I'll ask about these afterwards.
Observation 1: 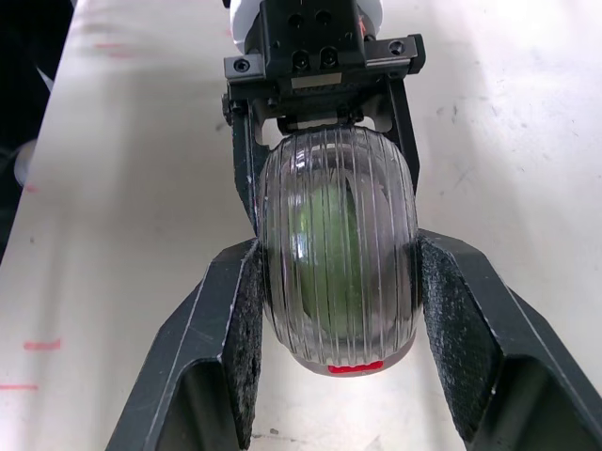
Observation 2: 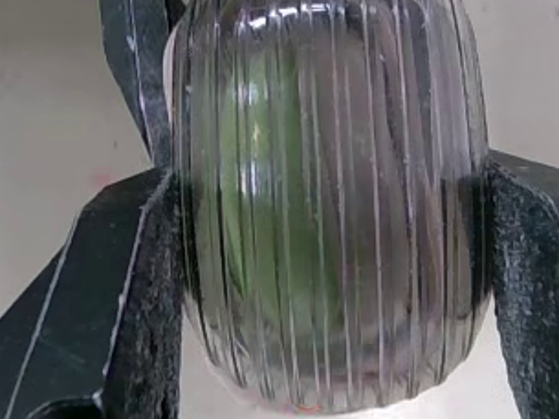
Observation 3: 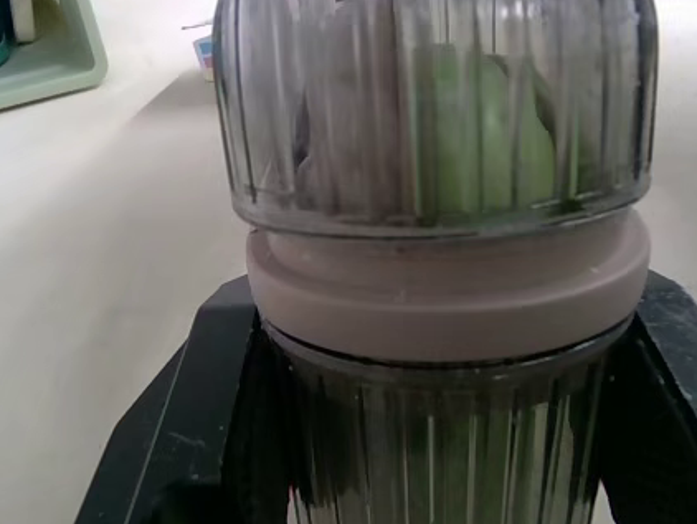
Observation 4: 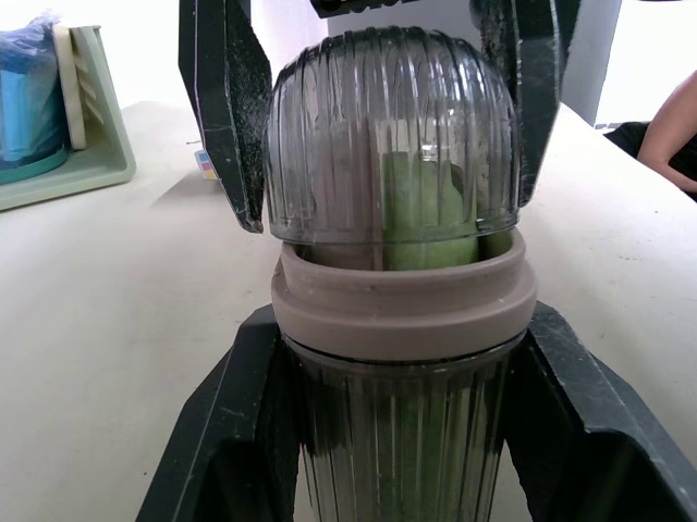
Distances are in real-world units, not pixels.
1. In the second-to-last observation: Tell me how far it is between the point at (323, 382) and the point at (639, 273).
33 millimetres
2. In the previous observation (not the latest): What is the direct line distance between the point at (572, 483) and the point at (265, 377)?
35 millimetres
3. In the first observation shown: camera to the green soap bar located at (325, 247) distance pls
85 millimetres
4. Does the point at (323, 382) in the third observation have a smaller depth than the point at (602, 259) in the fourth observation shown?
yes
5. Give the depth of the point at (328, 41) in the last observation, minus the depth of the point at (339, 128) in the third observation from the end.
-22 millimetres
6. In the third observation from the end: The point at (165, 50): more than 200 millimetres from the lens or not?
no
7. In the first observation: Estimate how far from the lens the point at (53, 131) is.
238 millimetres
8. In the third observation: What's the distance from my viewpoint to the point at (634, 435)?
67 millimetres
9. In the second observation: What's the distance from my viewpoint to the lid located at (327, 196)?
87 millimetres
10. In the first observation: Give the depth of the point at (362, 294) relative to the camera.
84 millimetres
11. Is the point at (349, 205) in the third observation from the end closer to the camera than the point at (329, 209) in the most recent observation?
no
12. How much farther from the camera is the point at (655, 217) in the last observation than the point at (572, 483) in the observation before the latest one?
179 millimetres
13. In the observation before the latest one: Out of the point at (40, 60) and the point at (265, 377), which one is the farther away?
the point at (40, 60)
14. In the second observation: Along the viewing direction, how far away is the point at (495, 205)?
95 millimetres
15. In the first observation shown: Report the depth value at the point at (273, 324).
95 millimetres
